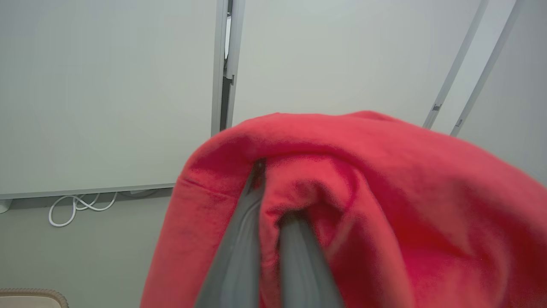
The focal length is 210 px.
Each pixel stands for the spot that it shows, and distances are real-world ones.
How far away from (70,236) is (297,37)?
96.3cm

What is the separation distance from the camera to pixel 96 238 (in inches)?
24.83

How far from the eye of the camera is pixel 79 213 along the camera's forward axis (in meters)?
0.696

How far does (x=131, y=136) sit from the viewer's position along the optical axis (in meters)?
0.669

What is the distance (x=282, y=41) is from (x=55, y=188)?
89.4 centimetres

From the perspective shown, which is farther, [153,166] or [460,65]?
[460,65]

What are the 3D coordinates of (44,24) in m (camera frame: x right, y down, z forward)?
(-0.562, -0.314, 0.474)

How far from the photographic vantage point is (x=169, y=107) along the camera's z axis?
67.0 cm

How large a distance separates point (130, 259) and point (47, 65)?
22.63 inches

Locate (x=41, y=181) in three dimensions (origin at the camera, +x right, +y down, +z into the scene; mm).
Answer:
(-741, 94, 633)

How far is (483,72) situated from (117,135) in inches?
59.63

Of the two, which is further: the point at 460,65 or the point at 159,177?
the point at 460,65

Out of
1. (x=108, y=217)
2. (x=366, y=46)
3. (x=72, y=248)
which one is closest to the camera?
(x=72, y=248)

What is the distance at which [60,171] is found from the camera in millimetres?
641

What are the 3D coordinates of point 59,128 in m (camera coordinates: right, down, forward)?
(-0.624, -0.070, 0.587)

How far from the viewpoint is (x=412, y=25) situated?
814mm

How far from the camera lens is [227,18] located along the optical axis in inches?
24.16

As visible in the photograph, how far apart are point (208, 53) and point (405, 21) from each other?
76.6 centimetres

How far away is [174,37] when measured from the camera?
58.7cm

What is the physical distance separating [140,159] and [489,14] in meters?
1.557

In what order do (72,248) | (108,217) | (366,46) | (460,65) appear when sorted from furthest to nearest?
(460,65) → (366,46) → (108,217) → (72,248)

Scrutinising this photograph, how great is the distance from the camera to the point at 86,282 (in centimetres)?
51.5

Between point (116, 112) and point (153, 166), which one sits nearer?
point (116, 112)
